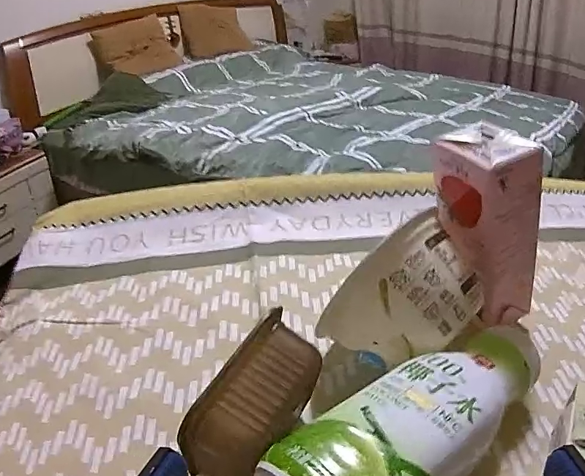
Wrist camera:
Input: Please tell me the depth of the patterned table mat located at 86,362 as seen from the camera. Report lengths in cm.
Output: The patterned table mat located at 86,362 sits about 25.7 centimeters away.
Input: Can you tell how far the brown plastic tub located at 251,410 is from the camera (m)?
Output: Maybe 0.151 meters.
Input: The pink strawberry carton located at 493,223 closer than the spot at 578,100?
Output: yes
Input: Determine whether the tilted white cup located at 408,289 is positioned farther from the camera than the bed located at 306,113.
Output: no
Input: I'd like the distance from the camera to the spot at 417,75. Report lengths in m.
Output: The camera is 2.199 meters from the spot at 417,75.
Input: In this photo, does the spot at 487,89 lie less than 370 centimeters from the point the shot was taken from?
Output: yes
